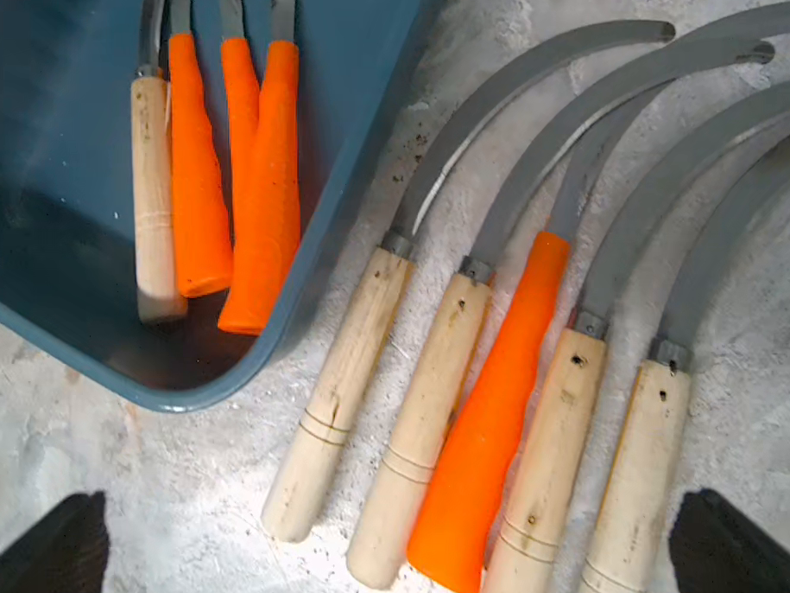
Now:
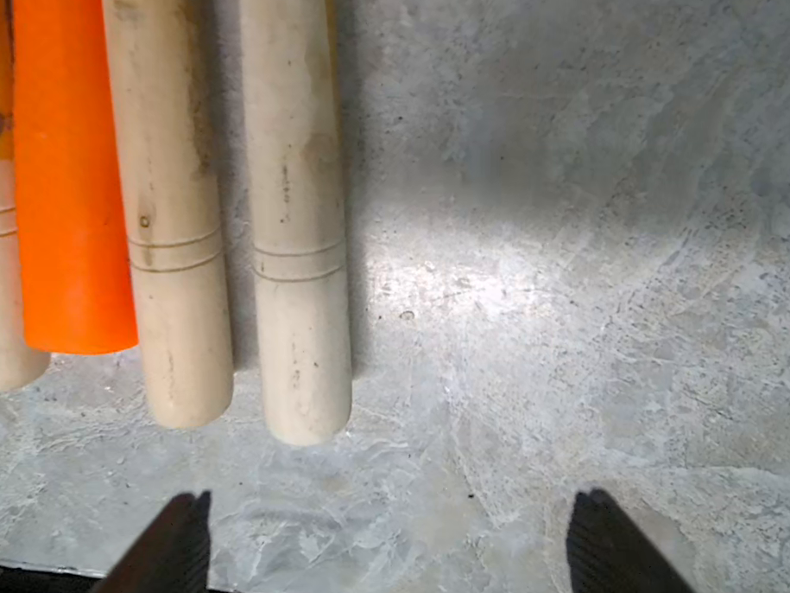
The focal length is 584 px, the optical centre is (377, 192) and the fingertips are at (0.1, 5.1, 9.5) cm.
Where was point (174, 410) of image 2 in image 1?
out of view
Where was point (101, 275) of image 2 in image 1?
[471, 536]
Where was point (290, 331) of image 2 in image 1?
out of view
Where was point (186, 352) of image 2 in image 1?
out of view
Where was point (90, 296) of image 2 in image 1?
[466, 549]
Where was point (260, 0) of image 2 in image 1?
[650, 427]
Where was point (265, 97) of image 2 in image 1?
[636, 480]
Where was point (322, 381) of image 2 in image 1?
out of view
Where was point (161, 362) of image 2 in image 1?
out of view
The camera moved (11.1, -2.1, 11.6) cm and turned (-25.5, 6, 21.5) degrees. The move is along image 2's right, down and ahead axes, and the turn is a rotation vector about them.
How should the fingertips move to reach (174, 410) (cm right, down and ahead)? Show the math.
Match in image 1: out of view, so can't triangulate
Estimated depth ~ 15.2 cm
Right of the camera ~ -5.3 cm
Down from the camera ~ 5.3 cm
From the fingertips = (right, down, depth) - fingertips = (-5.3, 5.3, 15.2) - (0.1, 5.1, 9.5) = (-5.4, 0.2, 5.7) cm
Between the fingers? no
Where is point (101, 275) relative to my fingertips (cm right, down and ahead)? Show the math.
Match in image 1: (471, 536)
Lens distortion: small
Without the rotation = (471, 536) rotated by (25.5, -6, -21.5) degrees = (460, 208)
Shift in x = 460 - 101 = 359 px
Pixels from centre = 460 - 377 = 83 px
Depth = (focal length * move right - pixels from centre * move ahead) / shift = (584 * 11.1 - 83 * 11.6) / 359 = (6482.4 - 962.8) / 359 = 5519.6 / 359 = 15.4 cm
Right of the camera ~ -7.3 cm
Down from the camera ~ 2.0 cm
From the fingertips = (right, down, depth) - fingertips = (-7.3, 2.0, 15.4) - (0.1, 5.1, 9.5) = (-7.4, -3.1, 5.9) cm
Between the fingers? no
